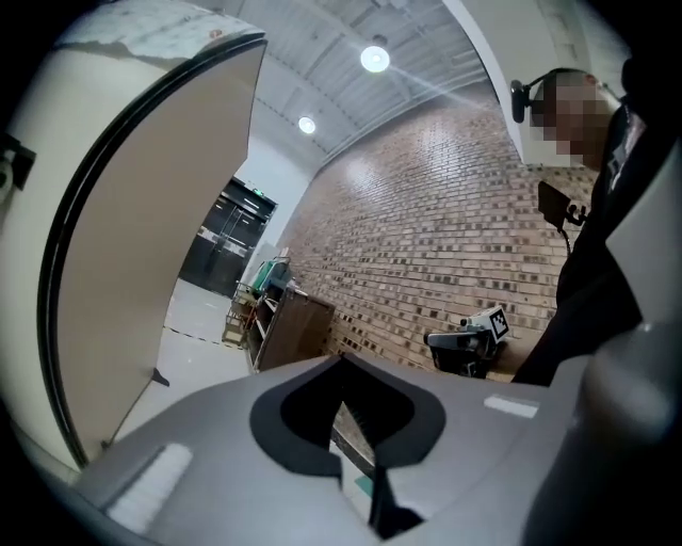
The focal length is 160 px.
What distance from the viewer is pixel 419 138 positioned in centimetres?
182.0

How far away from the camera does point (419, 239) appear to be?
1.24 m

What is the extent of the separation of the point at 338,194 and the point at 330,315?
7.727 ft

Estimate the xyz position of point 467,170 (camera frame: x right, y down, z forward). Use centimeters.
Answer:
(115.4, -93.7, 109.9)

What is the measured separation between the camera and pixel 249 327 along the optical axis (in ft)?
6.62

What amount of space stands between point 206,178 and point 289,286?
1026 mm

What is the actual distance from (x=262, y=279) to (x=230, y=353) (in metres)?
1.25

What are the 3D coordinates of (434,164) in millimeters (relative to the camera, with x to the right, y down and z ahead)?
(1017, -1177, 1421)

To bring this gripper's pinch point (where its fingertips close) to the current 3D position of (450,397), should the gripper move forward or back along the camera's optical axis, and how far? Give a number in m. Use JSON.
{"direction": "back", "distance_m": 0.063}

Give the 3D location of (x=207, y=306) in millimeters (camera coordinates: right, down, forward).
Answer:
(-2637, 676, 2607)

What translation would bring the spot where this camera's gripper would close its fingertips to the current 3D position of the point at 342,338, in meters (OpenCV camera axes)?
(0.006, 0.542, 1.274)

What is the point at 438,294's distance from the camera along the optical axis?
959mm

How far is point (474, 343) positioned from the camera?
0.25 metres

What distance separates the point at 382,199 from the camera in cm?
183.1

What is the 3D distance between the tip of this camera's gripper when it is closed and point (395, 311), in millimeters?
1126

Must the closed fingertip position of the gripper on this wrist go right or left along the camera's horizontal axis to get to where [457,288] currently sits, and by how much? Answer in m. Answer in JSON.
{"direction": "right", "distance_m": 0.724}

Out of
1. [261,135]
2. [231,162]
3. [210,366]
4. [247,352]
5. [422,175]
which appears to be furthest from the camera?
[261,135]

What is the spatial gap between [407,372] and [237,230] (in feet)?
16.46

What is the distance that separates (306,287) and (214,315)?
1.88m

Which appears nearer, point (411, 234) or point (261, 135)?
point (411, 234)

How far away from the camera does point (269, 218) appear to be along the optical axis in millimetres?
4432

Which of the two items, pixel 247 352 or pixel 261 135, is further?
pixel 261 135

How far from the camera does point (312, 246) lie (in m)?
2.63

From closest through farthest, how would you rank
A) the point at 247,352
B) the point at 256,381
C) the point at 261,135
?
the point at 256,381
the point at 247,352
the point at 261,135

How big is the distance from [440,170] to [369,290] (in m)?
1.44

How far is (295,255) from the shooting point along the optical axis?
3.05 m

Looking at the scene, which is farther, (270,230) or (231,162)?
(270,230)
